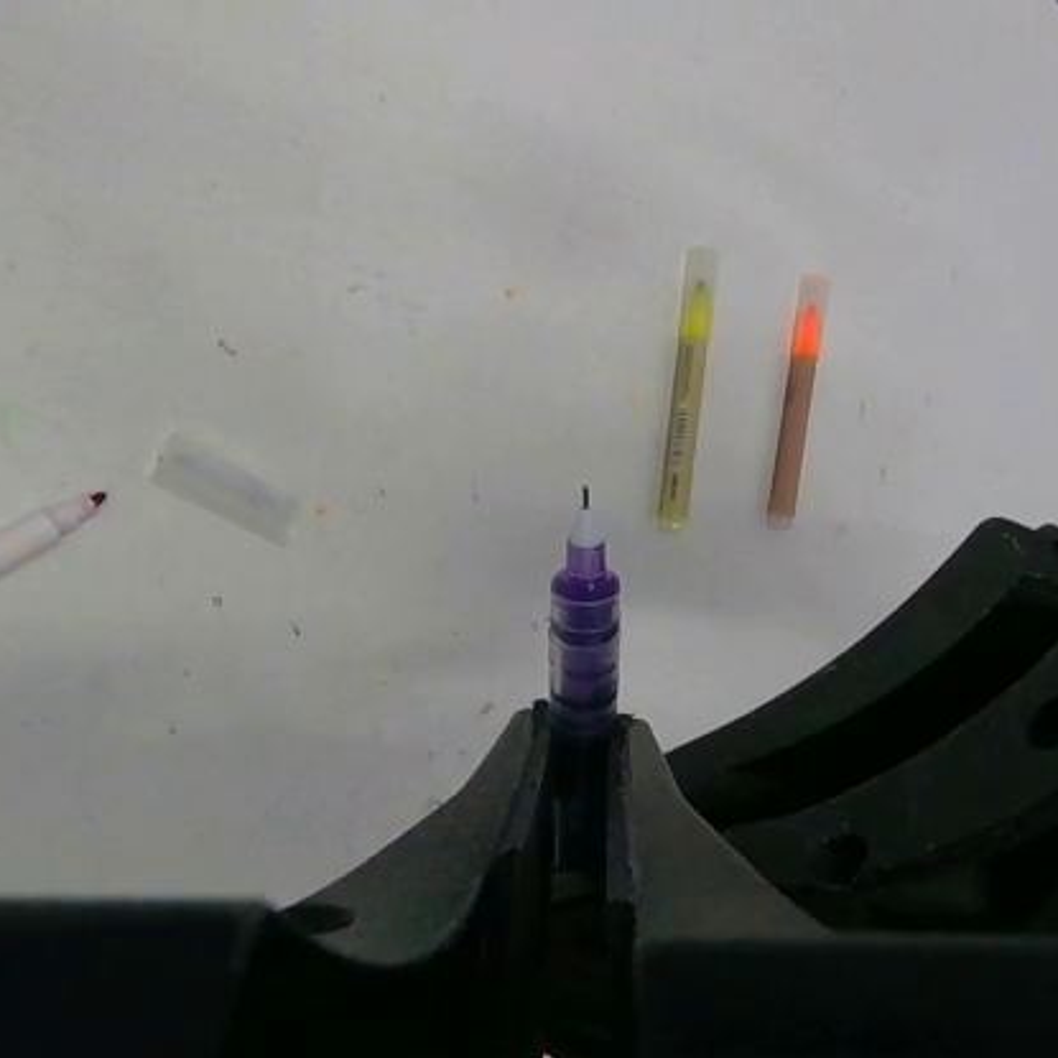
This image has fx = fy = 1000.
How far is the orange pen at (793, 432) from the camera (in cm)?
48.4
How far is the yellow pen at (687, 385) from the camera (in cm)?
43.5
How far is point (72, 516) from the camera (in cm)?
26.6
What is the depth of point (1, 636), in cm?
26.0
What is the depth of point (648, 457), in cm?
40.9
